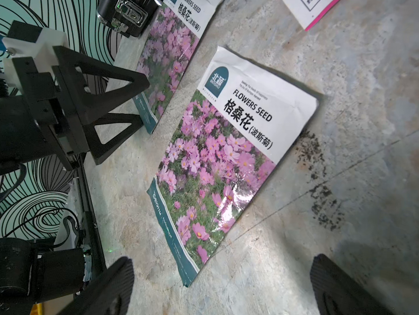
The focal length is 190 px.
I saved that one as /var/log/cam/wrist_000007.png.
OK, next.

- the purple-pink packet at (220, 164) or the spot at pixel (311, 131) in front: The spot at pixel (311, 131)
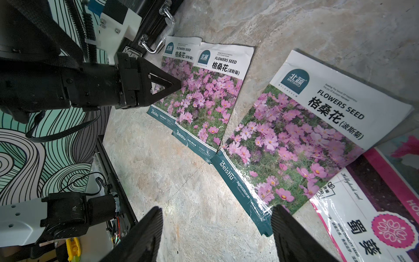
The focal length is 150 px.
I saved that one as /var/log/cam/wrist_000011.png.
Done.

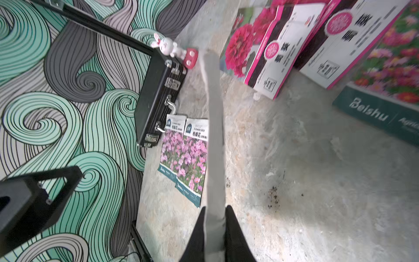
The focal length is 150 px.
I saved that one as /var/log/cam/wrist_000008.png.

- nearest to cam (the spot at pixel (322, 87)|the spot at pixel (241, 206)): The spot at pixel (322, 87)
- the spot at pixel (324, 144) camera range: 158 millimeters
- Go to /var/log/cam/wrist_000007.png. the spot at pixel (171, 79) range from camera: 233 millimeters
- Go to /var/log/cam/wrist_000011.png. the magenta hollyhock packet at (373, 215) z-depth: 122 millimeters
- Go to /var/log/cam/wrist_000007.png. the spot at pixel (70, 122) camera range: 172 millimeters
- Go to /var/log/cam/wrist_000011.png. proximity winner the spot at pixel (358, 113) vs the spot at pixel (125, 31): The spot at pixel (358, 113)
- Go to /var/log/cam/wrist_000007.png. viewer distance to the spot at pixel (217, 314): 144 millimeters
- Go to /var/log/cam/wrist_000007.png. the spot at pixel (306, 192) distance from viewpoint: 110 millimeters
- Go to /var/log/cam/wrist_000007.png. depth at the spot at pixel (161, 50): 261 millimeters
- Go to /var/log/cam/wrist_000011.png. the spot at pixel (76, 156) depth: 580 millimeters
